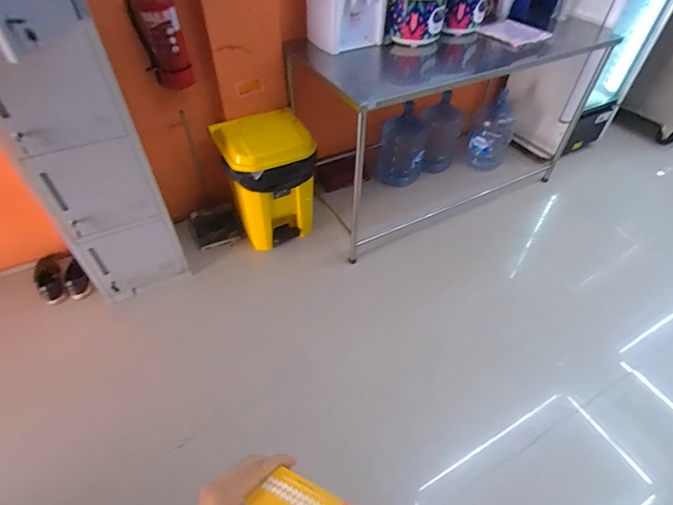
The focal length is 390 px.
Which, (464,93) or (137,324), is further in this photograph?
(464,93)

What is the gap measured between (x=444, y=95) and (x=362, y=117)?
104.4 cm

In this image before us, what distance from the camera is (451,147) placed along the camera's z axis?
7.952 feet

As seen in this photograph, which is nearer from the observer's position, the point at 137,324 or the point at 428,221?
the point at 137,324

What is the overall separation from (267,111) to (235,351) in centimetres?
124.4

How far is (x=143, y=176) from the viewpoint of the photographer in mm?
1437

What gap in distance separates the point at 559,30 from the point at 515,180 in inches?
31.46

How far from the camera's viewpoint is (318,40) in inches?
65.40

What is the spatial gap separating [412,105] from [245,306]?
144.3cm

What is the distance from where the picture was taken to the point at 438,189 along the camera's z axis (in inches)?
90.97

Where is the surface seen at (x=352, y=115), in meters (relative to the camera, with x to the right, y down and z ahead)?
(0.083, -0.725, 2.047)

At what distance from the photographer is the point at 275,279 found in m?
1.987

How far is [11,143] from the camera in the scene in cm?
110.1

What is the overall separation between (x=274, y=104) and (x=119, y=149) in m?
0.840

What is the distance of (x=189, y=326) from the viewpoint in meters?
1.918

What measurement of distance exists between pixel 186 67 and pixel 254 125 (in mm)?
338

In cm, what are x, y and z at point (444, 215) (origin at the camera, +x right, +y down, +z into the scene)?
(59.9, -20.8, 215.4)

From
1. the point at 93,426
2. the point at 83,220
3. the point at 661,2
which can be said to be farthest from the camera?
the point at 661,2

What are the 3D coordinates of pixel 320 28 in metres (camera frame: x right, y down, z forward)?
(-0.066, -0.934, 1.614)

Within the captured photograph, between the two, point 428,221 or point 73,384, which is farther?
point 428,221

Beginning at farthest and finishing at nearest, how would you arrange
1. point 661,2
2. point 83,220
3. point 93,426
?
point 661,2
point 93,426
point 83,220

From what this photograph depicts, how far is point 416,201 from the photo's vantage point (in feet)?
7.247

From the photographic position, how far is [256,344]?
80.39 inches
